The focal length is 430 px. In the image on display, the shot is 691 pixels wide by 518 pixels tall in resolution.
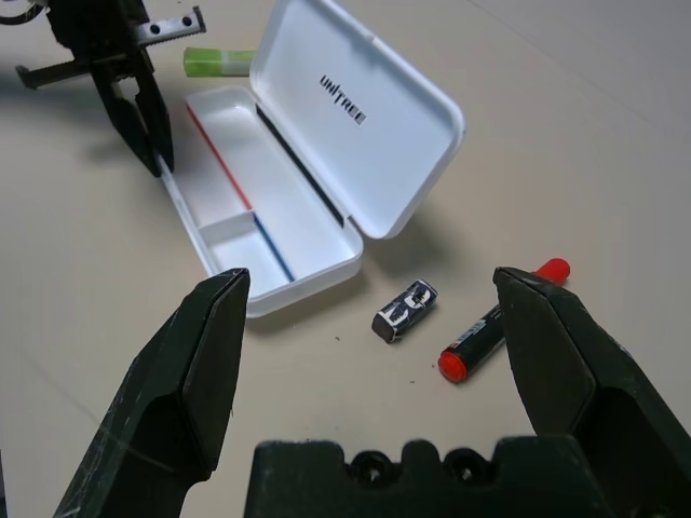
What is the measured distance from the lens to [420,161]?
0.714 ft

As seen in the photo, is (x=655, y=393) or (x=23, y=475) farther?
(x=23, y=475)

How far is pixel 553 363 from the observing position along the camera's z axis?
89 mm

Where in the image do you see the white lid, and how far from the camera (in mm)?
(355,119), 259 mm

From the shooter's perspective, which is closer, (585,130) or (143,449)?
(143,449)

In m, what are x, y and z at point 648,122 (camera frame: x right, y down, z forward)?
(0.290, -0.129, 0.393)

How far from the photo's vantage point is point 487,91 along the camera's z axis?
394 millimetres

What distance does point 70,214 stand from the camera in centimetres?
25.7

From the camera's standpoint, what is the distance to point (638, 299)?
261 millimetres

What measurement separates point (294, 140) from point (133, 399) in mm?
250

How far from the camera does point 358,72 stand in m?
0.26

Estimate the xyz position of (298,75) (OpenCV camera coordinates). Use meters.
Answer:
(-0.029, -0.131, 0.301)

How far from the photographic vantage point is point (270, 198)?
277mm

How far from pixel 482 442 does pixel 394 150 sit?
0.506 feet

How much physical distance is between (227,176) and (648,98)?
423 millimetres

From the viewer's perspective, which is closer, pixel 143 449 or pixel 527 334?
pixel 143 449

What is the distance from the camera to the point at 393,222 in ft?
0.75

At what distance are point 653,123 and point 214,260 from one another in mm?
415
